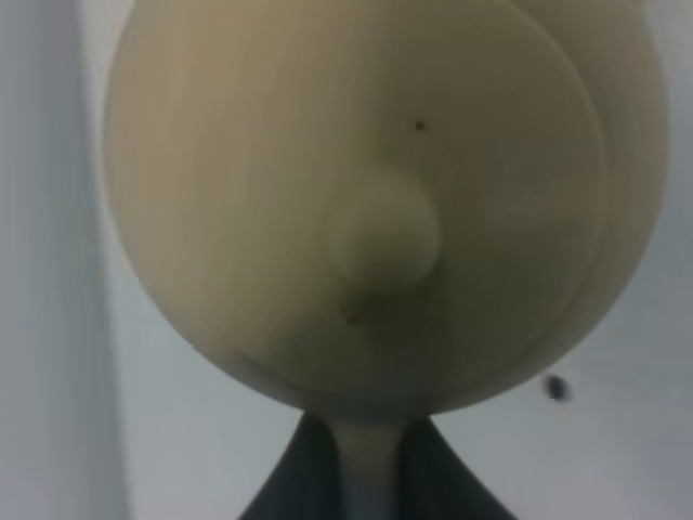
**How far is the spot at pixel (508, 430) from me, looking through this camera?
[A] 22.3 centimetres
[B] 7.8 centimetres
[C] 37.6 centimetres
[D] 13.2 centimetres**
A

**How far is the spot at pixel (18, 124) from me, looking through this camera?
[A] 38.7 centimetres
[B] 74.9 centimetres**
A

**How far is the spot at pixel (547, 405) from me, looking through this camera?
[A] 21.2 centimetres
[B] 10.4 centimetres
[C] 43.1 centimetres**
A

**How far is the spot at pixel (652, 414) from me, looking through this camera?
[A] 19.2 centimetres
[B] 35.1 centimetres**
A

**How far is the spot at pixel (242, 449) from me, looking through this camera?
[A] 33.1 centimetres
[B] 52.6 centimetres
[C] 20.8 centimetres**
A

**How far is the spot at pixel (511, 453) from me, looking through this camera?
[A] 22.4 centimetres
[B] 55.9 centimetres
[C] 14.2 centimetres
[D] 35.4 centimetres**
A

